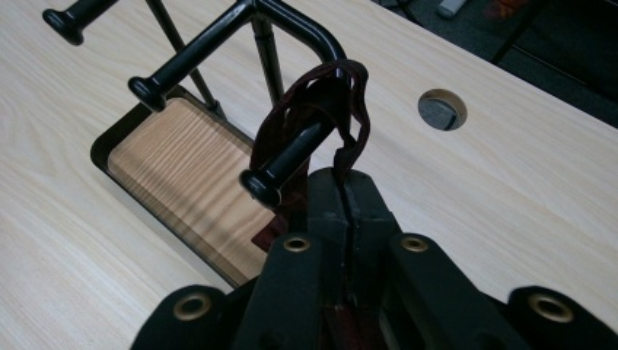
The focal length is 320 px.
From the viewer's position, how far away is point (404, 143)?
0.990 ft

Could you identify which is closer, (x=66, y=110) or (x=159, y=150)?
(x=159, y=150)

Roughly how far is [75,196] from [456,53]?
0.404m

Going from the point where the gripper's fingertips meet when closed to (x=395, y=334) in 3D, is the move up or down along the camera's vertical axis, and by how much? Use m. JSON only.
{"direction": "down", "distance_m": 0.028}

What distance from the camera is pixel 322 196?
91mm

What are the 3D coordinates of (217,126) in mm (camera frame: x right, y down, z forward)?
(-84, -45, 295)

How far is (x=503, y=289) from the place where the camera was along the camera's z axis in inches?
10.00

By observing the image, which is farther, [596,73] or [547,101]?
[596,73]

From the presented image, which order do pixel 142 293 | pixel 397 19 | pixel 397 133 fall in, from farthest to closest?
pixel 397 19
pixel 397 133
pixel 142 293

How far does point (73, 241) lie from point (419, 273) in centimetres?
30.2

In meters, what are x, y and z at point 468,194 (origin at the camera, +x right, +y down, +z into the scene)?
(0.144, 0.018, 0.283)

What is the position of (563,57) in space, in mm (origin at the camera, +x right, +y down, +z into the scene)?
(927, -426, 1144)

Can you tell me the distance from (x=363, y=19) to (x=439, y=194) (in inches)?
8.49

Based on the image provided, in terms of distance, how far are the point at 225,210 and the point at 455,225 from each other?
0.198 meters

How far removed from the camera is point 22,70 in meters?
0.330

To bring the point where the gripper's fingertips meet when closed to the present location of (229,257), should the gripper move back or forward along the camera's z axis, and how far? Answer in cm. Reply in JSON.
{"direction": "forward", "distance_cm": 14.0}

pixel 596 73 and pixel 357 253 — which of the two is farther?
pixel 596 73

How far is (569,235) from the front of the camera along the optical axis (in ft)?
0.887

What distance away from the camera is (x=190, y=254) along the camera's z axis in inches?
10.30

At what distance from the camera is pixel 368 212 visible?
8.2 centimetres

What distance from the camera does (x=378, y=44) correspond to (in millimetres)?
346

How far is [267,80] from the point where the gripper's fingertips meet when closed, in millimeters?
69

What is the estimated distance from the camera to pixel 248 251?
10.01 inches

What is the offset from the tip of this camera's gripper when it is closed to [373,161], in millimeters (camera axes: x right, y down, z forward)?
(52, -19, 183)

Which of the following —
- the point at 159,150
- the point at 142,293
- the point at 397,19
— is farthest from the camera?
the point at 397,19

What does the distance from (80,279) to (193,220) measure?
3.93 inches

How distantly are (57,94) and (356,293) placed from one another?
37.5cm
